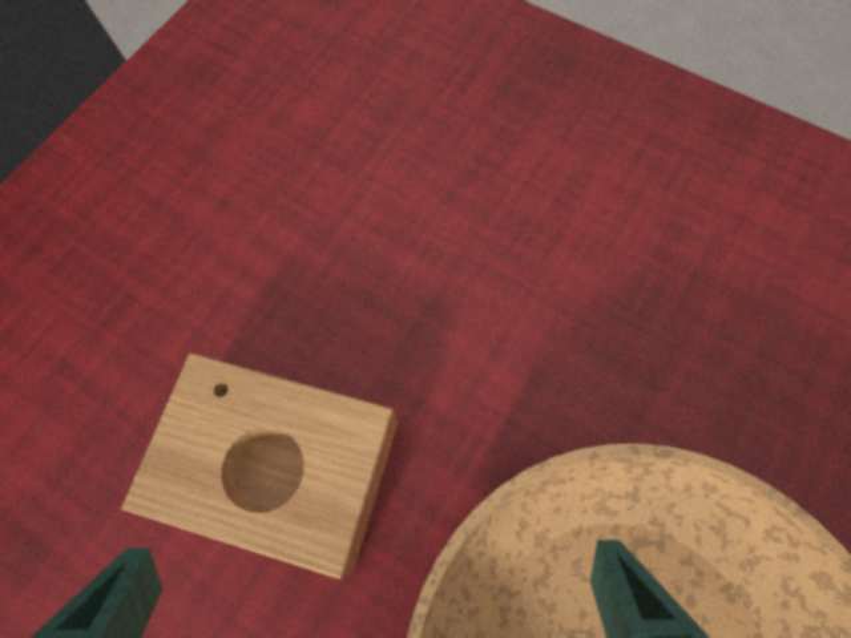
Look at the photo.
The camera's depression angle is 70°.
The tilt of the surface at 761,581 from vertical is 55°.
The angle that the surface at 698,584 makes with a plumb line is 90°.
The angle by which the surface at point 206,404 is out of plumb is 90°.
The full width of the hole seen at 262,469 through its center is 25 millimeters.
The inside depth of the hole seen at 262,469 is 15 millimeters.
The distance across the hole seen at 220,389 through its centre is 5 millimeters.
